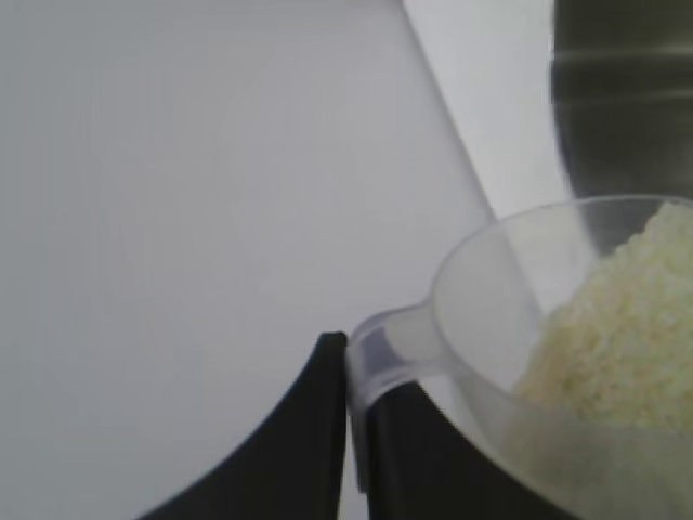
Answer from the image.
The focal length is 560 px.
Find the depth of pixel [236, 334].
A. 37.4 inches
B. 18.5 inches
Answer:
B
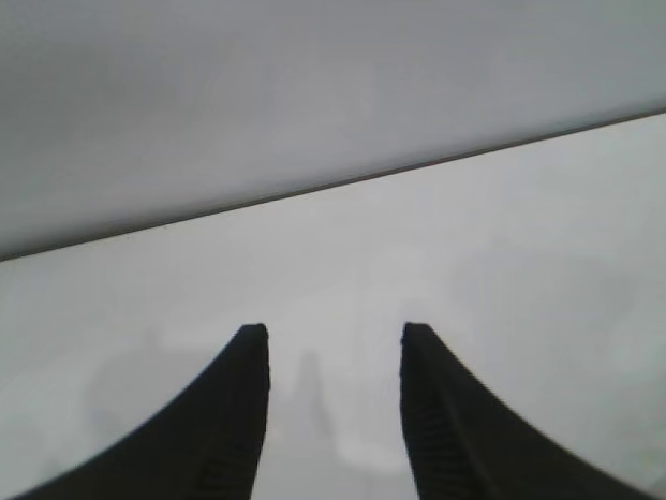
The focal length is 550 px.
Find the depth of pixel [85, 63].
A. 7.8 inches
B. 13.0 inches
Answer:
A
